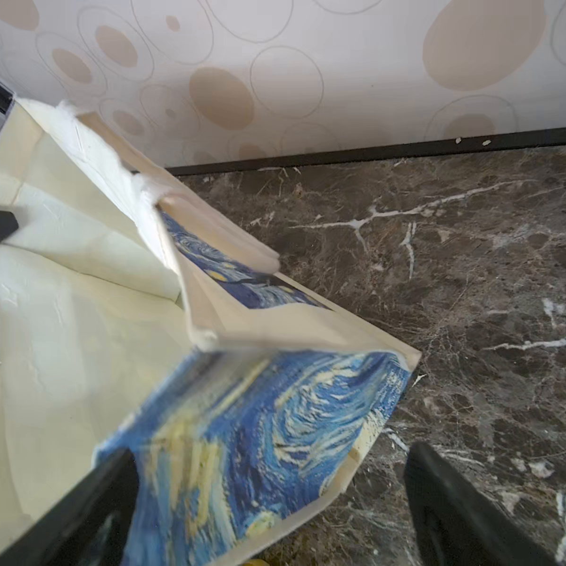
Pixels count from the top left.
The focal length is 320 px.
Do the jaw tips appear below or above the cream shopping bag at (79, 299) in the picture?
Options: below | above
below

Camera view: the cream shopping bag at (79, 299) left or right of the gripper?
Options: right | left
left

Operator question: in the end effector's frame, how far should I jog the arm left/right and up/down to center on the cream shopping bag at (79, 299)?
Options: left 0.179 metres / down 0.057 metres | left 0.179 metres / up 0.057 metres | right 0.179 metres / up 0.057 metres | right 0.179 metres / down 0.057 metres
left 0.179 metres / down 0.057 metres

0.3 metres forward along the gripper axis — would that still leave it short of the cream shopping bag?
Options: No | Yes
No

